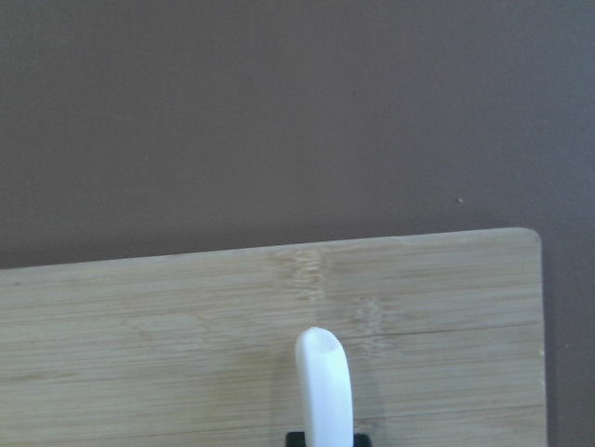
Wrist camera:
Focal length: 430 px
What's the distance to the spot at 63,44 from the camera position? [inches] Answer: 6.6 inches
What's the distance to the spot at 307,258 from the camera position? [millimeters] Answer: 158 millimeters
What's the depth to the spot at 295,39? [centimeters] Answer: 16.8 centimeters
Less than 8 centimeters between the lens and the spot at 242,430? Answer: no
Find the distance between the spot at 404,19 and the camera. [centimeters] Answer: 16.7 centimeters
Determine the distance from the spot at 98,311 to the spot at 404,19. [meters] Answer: 0.160 meters
